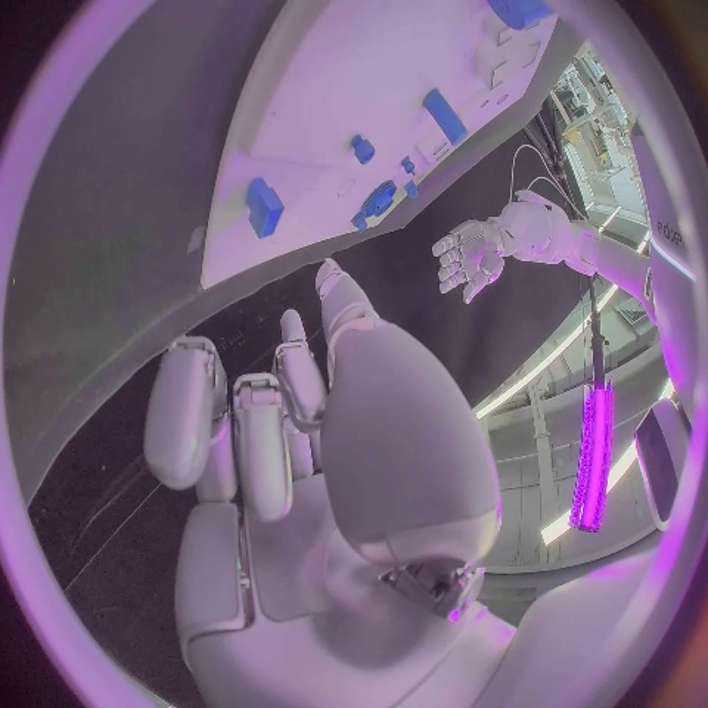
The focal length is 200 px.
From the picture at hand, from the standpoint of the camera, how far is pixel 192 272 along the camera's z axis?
0.406 feet

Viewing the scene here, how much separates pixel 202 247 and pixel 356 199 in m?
0.19

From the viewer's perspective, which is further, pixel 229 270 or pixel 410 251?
pixel 410 251

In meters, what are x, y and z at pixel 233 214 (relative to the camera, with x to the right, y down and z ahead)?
(-0.076, -0.075, 0.108)

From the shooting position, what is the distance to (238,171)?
0.270 feet

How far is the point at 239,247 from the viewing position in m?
0.14

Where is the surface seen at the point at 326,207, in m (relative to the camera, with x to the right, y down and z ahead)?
(-0.023, -0.129, 0.195)

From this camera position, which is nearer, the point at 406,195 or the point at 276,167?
the point at 276,167

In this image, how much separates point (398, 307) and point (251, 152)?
1.09 m

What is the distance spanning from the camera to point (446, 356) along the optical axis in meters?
1.13

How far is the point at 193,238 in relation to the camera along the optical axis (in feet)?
0.33

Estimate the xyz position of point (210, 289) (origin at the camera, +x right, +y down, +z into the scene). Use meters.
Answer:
(-0.134, -0.050, 0.164)

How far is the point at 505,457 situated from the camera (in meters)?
2.02

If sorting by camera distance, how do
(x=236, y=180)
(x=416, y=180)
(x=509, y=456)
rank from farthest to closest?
(x=509, y=456) → (x=416, y=180) → (x=236, y=180)

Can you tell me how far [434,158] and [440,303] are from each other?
2.913 ft

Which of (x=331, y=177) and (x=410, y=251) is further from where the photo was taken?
(x=410, y=251)

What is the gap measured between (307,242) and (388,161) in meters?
0.13

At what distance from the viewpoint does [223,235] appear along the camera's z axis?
116 mm

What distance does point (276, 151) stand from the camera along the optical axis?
0.253 feet

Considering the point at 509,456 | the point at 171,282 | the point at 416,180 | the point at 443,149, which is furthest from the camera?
the point at 509,456

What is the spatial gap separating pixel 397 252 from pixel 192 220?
1.04m

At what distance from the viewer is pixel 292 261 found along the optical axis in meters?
0.27

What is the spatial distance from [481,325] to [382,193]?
107.2 centimetres
